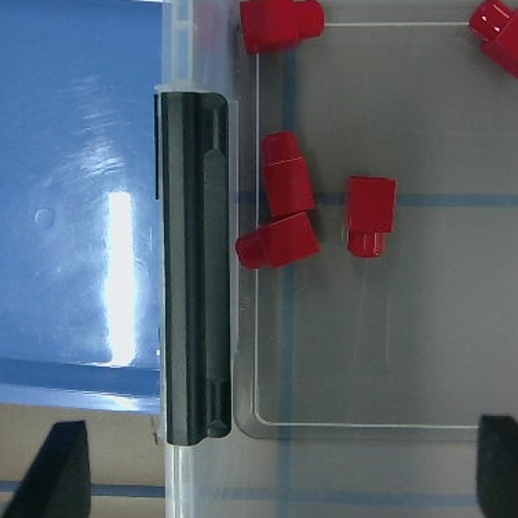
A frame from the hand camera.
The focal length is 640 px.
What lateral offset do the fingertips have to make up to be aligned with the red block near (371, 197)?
8.5 cm to the right

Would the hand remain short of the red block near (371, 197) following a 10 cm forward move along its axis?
yep

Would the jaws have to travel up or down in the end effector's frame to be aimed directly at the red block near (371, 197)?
up

